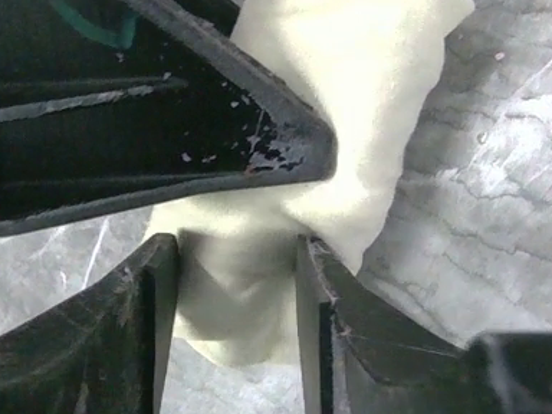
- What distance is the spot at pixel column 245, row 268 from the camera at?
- The camera is 0.148 metres from the spot at pixel column 245, row 268.
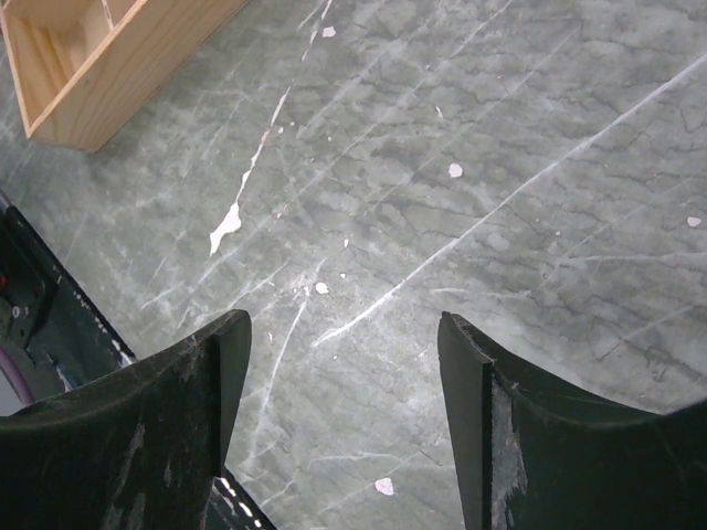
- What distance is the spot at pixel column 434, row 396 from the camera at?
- The camera is 0.228 metres from the spot at pixel column 434, row 396.
